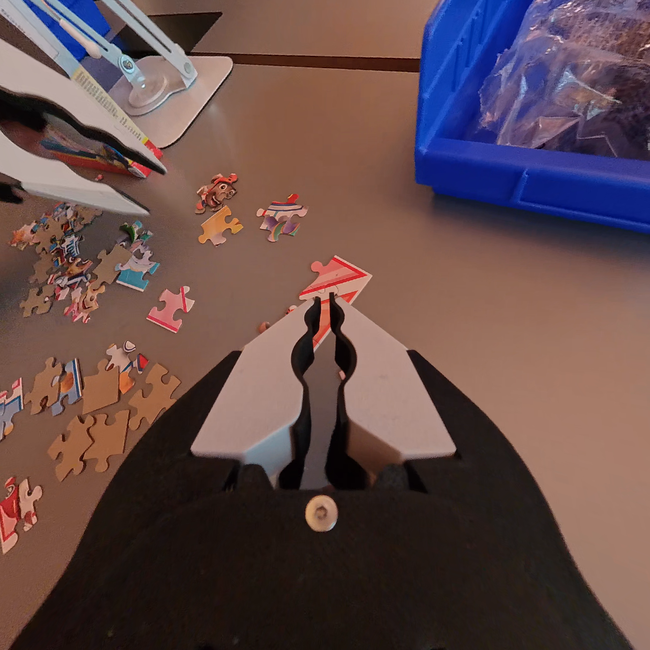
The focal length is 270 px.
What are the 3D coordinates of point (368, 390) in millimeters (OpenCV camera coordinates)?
(13, 19, 80)

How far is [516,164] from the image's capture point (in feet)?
0.50

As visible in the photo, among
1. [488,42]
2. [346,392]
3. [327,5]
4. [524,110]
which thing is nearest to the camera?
[346,392]

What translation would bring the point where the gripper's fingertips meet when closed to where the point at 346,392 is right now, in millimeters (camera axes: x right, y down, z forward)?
(6, 34, -74)

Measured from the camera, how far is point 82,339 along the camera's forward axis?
266 millimetres

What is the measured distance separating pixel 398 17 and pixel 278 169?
236 millimetres

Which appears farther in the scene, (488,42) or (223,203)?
(223,203)

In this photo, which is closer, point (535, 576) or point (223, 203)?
point (535, 576)

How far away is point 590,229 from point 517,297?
6.7cm

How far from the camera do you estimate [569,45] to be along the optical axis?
0.14 meters

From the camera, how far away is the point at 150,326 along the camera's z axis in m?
0.25

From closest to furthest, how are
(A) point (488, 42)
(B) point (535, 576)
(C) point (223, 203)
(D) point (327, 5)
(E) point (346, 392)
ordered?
(B) point (535, 576), (E) point (346, 392), (A) point (488, 42), (C) point (223, 203), (D) point (327, 5)

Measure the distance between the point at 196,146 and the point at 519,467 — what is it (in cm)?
41.6

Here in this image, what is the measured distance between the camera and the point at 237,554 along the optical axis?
4.4 cm

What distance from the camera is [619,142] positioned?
5.97 inches

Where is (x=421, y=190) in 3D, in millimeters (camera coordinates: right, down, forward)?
(79, -111, 224)

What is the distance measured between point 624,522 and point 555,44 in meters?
0.25

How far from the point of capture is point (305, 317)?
11.3 cm

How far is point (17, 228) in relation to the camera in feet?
1.21

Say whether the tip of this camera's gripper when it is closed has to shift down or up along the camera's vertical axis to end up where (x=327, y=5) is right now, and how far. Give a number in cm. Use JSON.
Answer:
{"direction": "up", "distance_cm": 40.8}

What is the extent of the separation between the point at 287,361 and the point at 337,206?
0.19 meters

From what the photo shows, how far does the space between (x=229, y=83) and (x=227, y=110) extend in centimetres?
5.6

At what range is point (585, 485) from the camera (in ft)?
0.45

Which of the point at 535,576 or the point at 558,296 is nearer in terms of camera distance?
the point at 535,576

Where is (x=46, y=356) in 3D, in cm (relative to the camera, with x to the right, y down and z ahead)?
(-27.7, 3.2, 27.1)

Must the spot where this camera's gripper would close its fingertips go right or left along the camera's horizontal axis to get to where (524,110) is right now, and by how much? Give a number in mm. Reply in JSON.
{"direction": "right", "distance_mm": 120}

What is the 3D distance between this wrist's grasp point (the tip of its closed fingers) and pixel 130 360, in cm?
20.1
